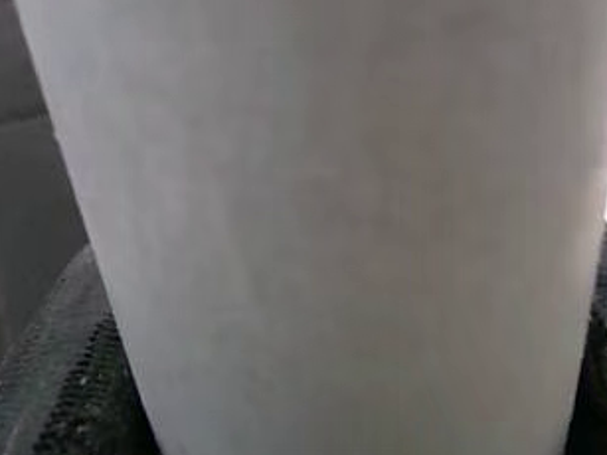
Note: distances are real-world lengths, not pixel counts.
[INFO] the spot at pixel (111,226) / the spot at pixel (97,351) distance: 1.6 centimetres.
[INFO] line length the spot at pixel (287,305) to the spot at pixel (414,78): 1.6 centimetres.
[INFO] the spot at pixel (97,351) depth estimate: 6.6 centimetres.
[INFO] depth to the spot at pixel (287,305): 5.1 centimetres.
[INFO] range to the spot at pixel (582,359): 6.4 centimetres.
